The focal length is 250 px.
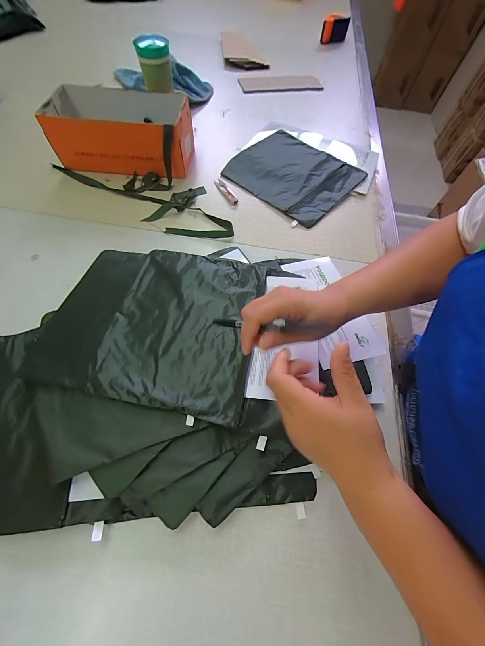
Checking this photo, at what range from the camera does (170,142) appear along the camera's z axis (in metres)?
0.55

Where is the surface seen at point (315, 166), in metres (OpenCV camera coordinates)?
(0.197, -0.420, 0.675)

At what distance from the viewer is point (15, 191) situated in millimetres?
608

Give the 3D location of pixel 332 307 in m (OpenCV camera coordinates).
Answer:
(0.094, -0.016, 0.263)

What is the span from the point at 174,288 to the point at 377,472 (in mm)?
362

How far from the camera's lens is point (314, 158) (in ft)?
2.27

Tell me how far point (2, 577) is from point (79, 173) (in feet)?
2.44

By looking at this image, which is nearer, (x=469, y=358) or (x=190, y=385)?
(x=469, y=358)

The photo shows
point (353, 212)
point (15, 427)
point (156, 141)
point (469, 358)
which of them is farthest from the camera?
point (353, 212)

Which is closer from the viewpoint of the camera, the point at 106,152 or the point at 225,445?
the point at 225,445

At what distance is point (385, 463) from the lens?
0.643 feet

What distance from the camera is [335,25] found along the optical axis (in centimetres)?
137.9

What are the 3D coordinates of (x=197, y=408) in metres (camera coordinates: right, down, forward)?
(-0.060, 0.115, 0.338)

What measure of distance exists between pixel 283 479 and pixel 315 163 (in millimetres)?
747

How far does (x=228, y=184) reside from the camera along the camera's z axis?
0.62 meters

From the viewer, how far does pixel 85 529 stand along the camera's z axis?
307mm

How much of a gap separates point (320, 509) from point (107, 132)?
0.77 m

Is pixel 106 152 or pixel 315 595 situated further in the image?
pixel 106 152

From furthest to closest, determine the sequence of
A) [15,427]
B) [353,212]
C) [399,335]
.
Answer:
[353,212] > [399,335] > [15,427]

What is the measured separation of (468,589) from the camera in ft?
0.55

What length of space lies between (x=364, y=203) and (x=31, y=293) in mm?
747

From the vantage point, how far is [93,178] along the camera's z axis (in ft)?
1.92

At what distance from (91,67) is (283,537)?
130.6 cm
